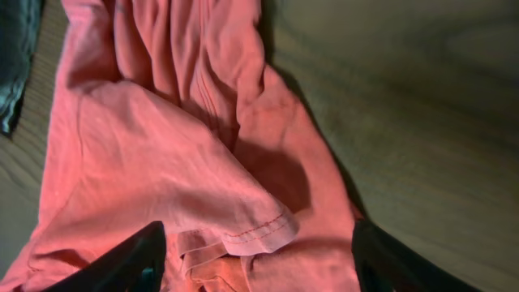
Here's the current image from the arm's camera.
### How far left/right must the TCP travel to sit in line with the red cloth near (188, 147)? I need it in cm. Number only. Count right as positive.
-4.7

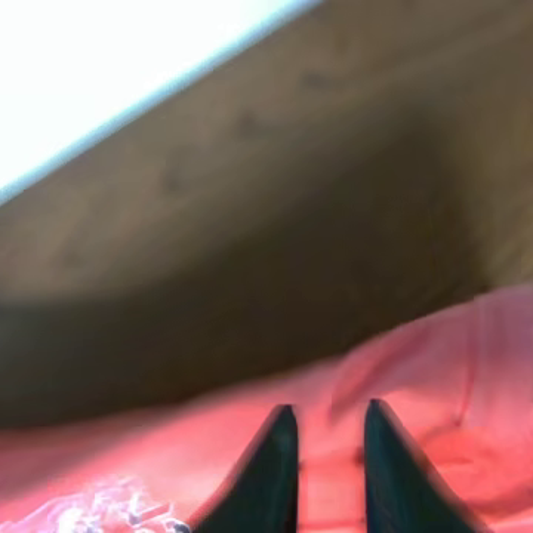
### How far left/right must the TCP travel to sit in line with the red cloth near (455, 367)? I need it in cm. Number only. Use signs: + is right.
9.8

